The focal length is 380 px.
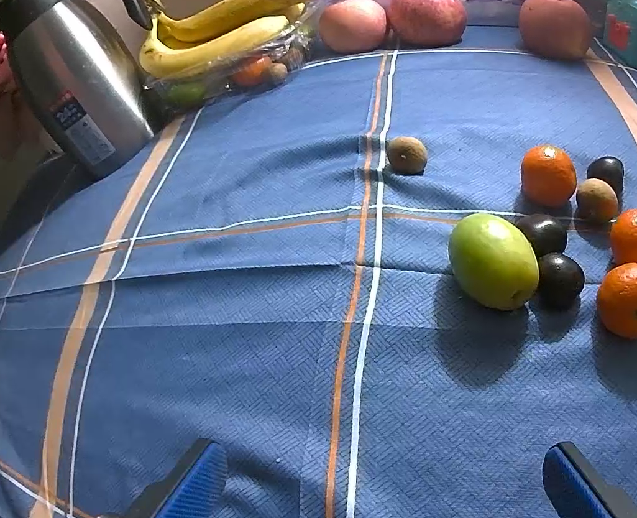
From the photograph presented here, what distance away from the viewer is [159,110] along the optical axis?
402 millimetres

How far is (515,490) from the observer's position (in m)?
0.121

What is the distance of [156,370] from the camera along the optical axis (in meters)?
0.212

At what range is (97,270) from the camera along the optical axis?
0.949ft

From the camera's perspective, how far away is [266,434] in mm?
169

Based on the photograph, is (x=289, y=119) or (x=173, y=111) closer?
(x=289, y=119)

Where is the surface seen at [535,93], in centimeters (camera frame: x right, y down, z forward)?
(16.8, -14.6, 25.8)

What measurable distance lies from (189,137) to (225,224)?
155 millimetres

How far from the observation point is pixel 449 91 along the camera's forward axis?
28.5 cm

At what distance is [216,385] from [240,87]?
0.312 m

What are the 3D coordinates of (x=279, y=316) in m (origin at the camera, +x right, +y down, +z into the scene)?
(-0.021, 0.031, 0.206)

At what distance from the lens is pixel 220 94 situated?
1.263 feet

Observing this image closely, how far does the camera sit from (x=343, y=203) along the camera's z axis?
9.50 inches

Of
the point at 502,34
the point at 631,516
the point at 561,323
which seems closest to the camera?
the point at 631,516

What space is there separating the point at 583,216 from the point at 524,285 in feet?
0.268

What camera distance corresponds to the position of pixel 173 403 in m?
0.196

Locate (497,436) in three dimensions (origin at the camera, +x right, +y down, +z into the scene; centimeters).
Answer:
(7.6, 7.5, 13.8)

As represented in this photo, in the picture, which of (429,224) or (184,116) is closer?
(429,224)

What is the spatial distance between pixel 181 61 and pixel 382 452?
1.304 ft

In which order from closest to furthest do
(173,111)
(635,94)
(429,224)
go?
(429,224) < (635,94) < (173,111)

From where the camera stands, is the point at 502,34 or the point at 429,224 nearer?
the point at 429,224

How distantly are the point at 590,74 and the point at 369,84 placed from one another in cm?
21.0

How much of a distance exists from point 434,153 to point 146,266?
0.219 metres
